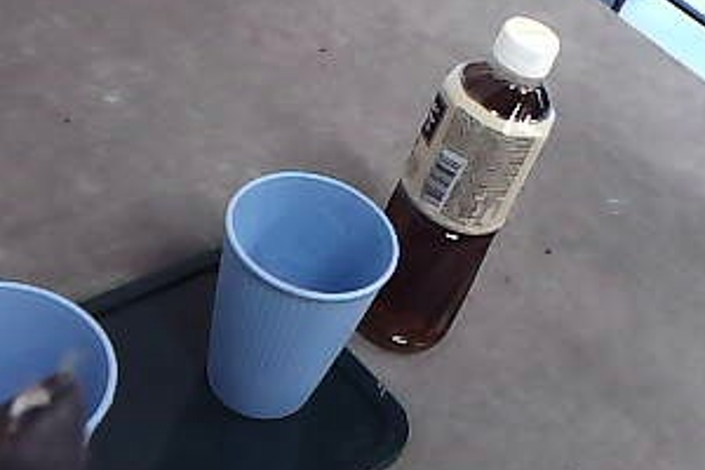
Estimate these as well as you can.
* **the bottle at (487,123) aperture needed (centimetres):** 6
